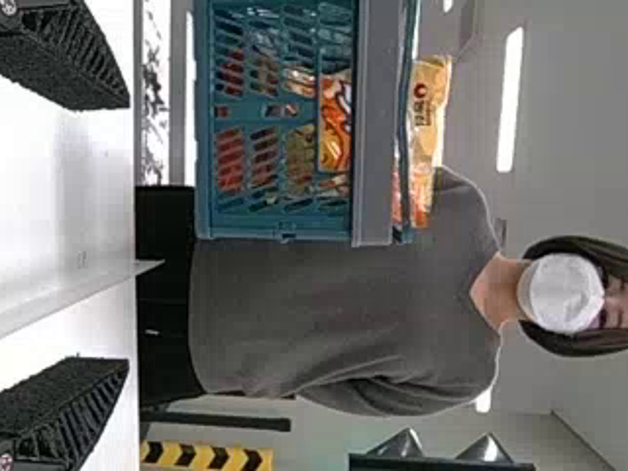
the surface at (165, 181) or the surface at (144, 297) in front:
The surface at (144, 297)
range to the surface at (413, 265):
71.6 cm
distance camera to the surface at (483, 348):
76.6 cm
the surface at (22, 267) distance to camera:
39.9 cm
